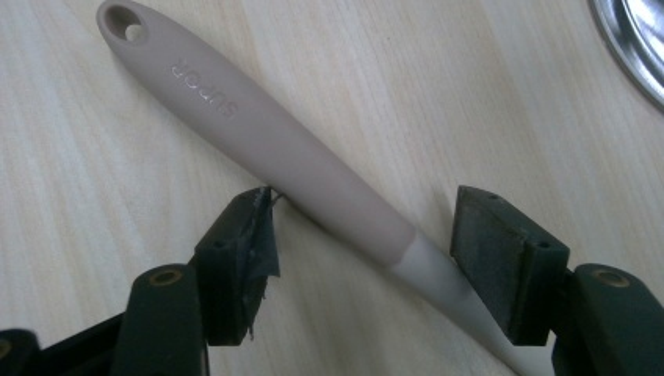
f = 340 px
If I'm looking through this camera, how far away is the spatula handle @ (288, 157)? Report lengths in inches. 4.0 inches
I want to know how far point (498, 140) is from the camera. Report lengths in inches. 4.6 inches
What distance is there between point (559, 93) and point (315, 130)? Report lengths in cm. 8.7 centimeters
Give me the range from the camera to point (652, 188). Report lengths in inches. 4.5 inches
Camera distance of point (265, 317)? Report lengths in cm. 10.8 centimeters
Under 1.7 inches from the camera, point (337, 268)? No
